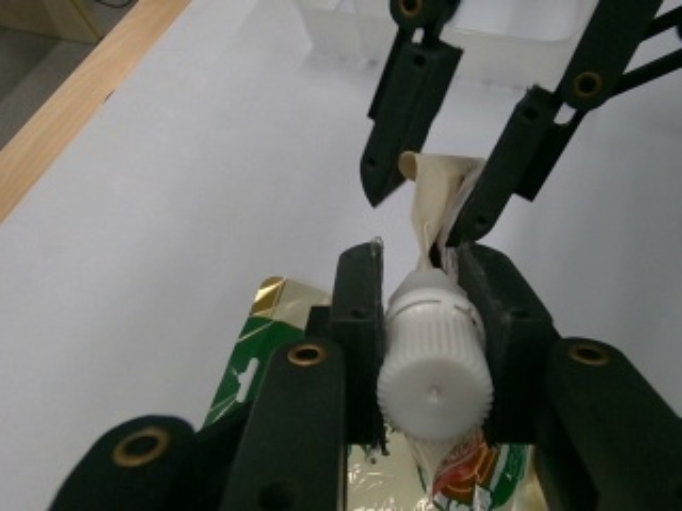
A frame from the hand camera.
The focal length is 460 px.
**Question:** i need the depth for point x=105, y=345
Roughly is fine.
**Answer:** 307 millimeters

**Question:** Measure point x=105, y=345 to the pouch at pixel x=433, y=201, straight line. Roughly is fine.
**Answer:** 267 millimeters

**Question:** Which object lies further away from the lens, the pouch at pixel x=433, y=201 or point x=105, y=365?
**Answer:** Point x=105, y=365

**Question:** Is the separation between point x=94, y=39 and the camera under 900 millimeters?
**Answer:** No

